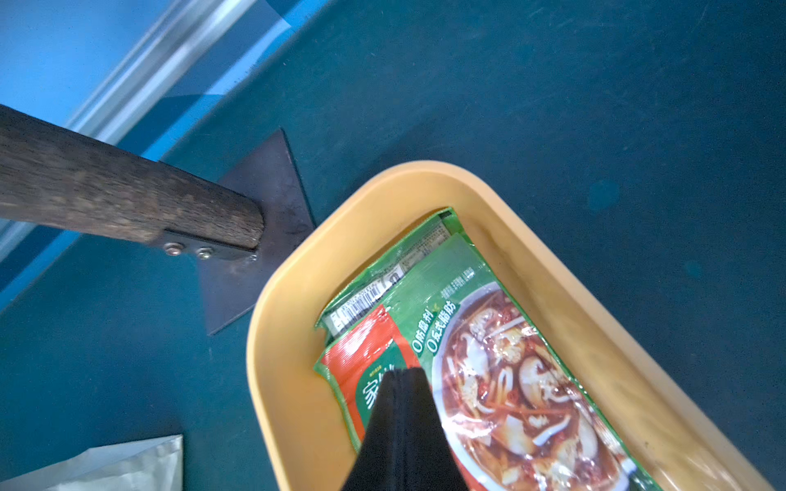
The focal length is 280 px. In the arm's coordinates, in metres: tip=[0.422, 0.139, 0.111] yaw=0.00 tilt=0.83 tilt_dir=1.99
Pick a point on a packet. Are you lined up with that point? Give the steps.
Packet: pixel (530, 435)
Where the gripper would land if lowered straight down: (436, 363)
Offset right in the image ~ 0.041 m
Offset up in the image ~ -0.026 m
Image right, in the arm's axes = (cos(yaw), sin(yaw)) = (cos(0.00), sin(0.00)) = (1.000, 0.000)
Image up, in the arm's axes = (-sin(yaw), cos(yaw)) = (0.000, 1.000)
Move = offset right * image right + offset up * image up = 0.041 * (1.000, 0.000) + (-0.026) * (0.000, 1.000) = (0.041, -0.026) m
Target = tip + move = (0.422, 0.139) + (0.041, -0.026) = (0.463, 0.113) m
Distance to move = sqrt(0.041**2 + (-0.026)**2) = 0.049 m
Lined up (within 0.02 m)? 0.049 >= 0.02, so no
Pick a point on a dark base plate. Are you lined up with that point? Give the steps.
Dark base plate: pixel (263, 178)
Where the gripper would land if lowered straight down: (436, 363)
Offset right in the image ~ -0.182 m
Offset up in the image ~ 0.145 m
Image right, in the arm's axes = (cos(yaw), sin(yaw)) = (cos(0.00), sin(0.00)) = (1.000, 0.000)
Image up, in the arm's axes = (-sin(yaw), cos(yaw)) = (0.000, 1.000)
Move = offset right * image right + offset up * image up = -0.182 * (1.000, 0.000) + 0.145 * (0.000, 1.000) = (-0.182, 0.145) m
Target = tip + move = (0.422, 0.139) + (-0.182, 0.145) = (0.240, 0.284) m
Distance to move = sqrt((-0.182)**2 + 0.145**2) = 0.233 m
Lined up (within 0.02 m)? 0.233 >= 0.02, so no
